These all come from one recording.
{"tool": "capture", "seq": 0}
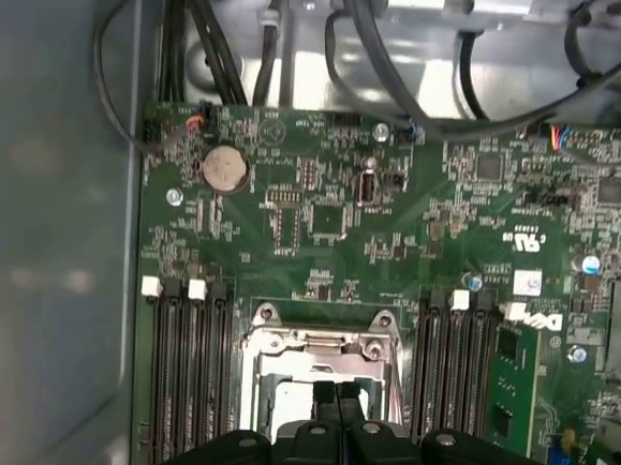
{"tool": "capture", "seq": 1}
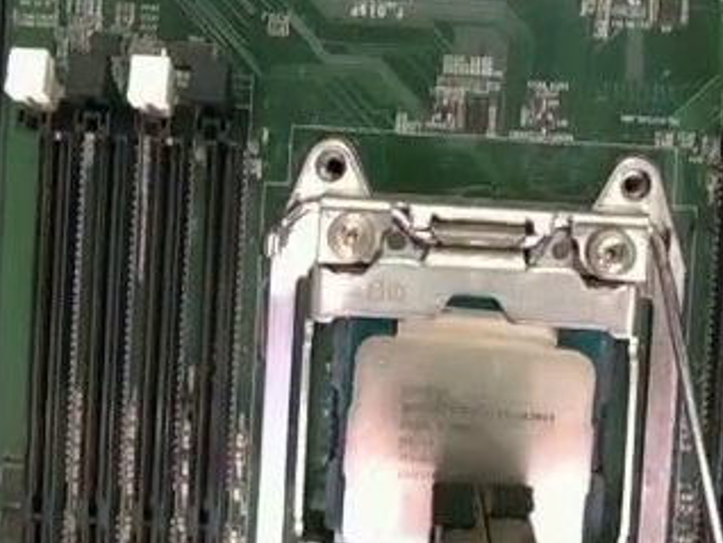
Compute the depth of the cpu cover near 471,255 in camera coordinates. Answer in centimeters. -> about 16.0 centimeters
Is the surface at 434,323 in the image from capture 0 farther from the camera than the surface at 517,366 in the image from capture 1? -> yes
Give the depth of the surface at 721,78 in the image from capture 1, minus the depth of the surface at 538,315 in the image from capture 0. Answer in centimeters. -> -4.1 centimeters
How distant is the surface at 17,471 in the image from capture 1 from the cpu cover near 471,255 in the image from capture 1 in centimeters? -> about 9.3 centimeters
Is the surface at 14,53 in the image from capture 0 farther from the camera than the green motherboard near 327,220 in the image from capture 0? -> no
